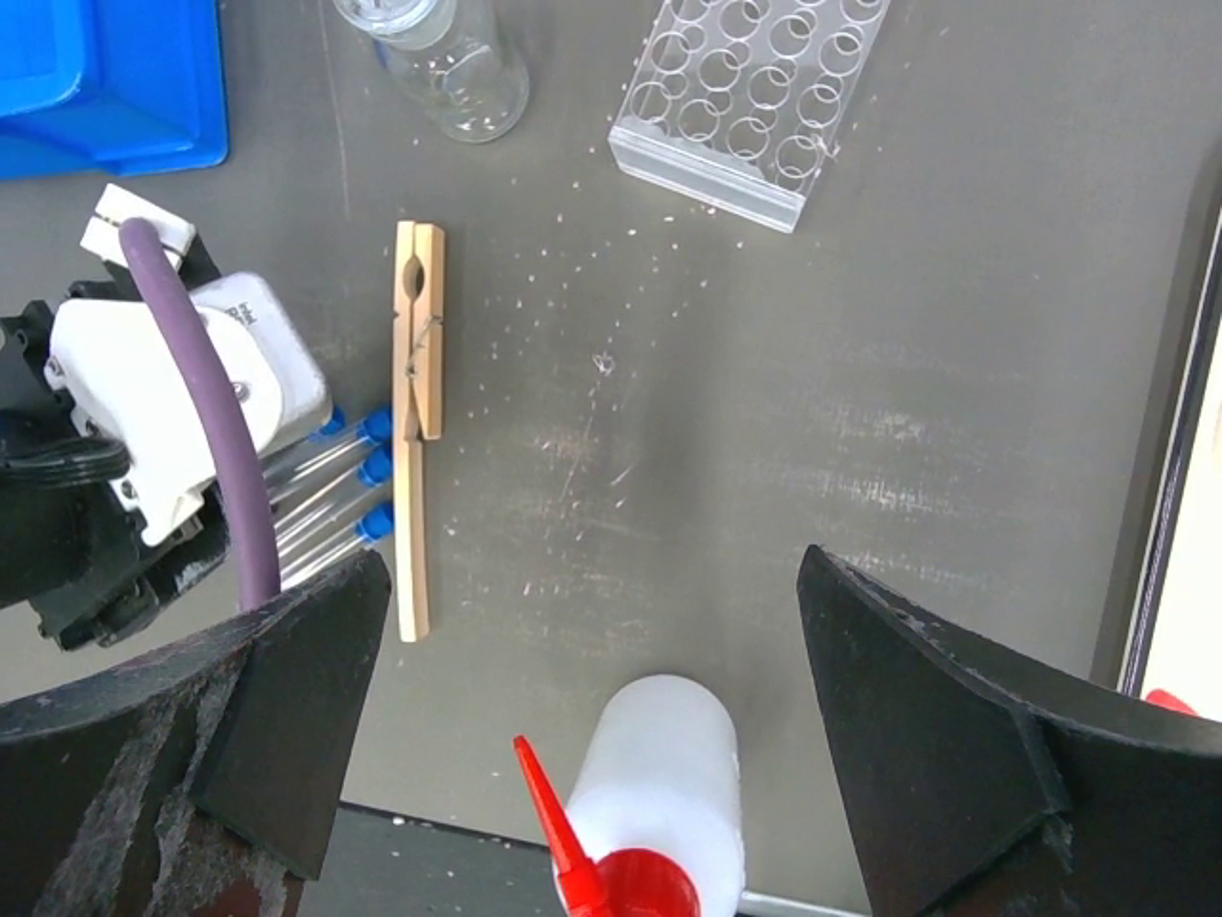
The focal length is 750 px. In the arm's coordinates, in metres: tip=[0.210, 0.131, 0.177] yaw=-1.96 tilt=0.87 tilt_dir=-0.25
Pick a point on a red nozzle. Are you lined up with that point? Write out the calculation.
Red nozzle: pixel (583, 889)
Spot straight below the gripper: (660, 506)
Gap right in the picture ≈ -0.008 m
Gap up in the picture ≈ -0.084 m
Picture right, in the arm's axes = (cos(yaw), sin(yaw)) = (cos(-1.96), sin(-1.96)) = (-0.379, -0.925)
Picture up, in the arm's axes = (-sin(yaw), cos(yaw)) = (0.925, -0.379)
Move = gap right × picture right + gap up × picture up = -0.008 × (-0.379, -0.925) + (-0.084) × (0.925, -0.379) = (-0.075, 0.039) m
New position = tip + move = (0.210, 0.131) + (-0.075, 0.039) = (0.135, 0.170) m
Length of the move = √((-0.075)² + 0.039²) = 0.085 m
Lined up (within 0.02 m)? 0.085 ≥ 0.02, so no
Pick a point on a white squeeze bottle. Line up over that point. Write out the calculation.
White squeeze bottle: pixel (646, 835)
Spot straight below the gripper: (660, 506)
Gap right in the picture ≈ 0.005 m
Gap up in the picture ≈ -0.086 m
Picture right, in the arm's axes = (cos(yaw), sin(yaw)) = (cos(-1.96), sin(-1.96)) = (-0.379, -0.925)
Picture up, in the arm's axes = (-sin(yaw), cos(yaw)) = (0.925, -0.379)
Move = gap right × picture right + gap up × picture up = 0.005 × (-0.379, -0.925) + (-0.086) × (0.925, -0.379) = (-0.081, 0.028) m
New position = tip + move = (0.210, 0.131) + (-0.081, 0.028) = (0.129, 0.159) m
Length of the move = √((-0.081)² + 0.028²) = 0.086 m
Already lined up (within 0.02 m)? 0.086 ≥ 0.02, so no
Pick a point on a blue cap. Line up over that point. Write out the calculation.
Blue cap: pixel (375, 526)
Spot straight below the gripper: (660, 506)
Gap right in the picture ≈ -0.122 m
Gap up in the picture ≈ -0.010 m
Picture right, in the arm's axes = (cos(yaw), sin(yaw)) = (cos(-1.96), sin(-1.96)) = (-0.379, -0.925)
Picture up, in the arm's axes = (-sin(yaw), cos(yaw)) = (0.925, -0.379)
Move = gap right × picture right + gap up × picture up = -0.122 × (-0.379, -0.925) + (-0.010) × (0.925, -0.379) = (0.037, 0.117) m
New position = tip + move = (0.210, 0.131) + (0.037, 0.117) = (0.247, 0.248) m
Length of the move = √(0.037² + 0.117²) = 0.123 m
Already lined up (within 0.02 m)? 0.123 ≥ 0.02, so no
